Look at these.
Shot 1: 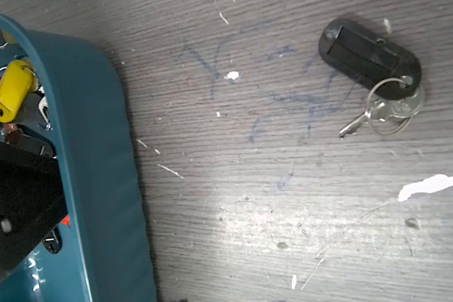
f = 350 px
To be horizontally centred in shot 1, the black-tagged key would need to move left.
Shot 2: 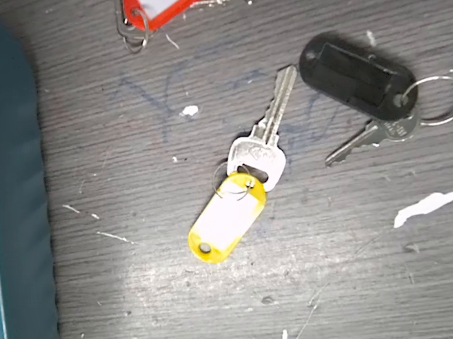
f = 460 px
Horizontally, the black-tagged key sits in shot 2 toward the right.
